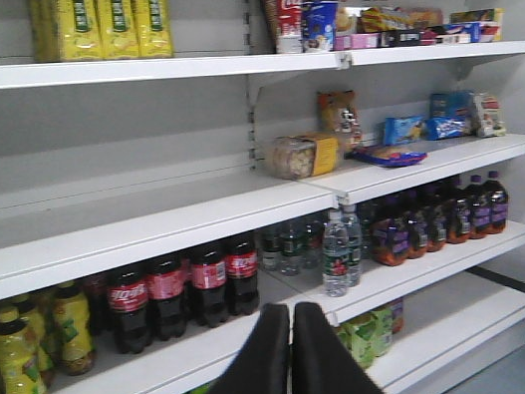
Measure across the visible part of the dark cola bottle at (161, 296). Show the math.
Actual span ≈ 7.4 cm
Opposite edges: (149, 298), (183, 295)
Span in pixels = √((183 − 149)² + (298 − 295)²) = 34 px
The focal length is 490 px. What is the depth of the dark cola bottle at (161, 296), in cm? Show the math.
Distance = focal length × actual span ÷ span in pixels = 490 × 7.4 ÷ 34 = 106.6 cm
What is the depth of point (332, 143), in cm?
121.4
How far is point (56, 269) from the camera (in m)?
0.77
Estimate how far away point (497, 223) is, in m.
1.61
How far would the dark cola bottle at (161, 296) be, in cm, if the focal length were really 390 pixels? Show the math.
Distance = focal length × actual span ÷ span in pixels = 390 × 7.4 ÷ 34 = 84.9 cm
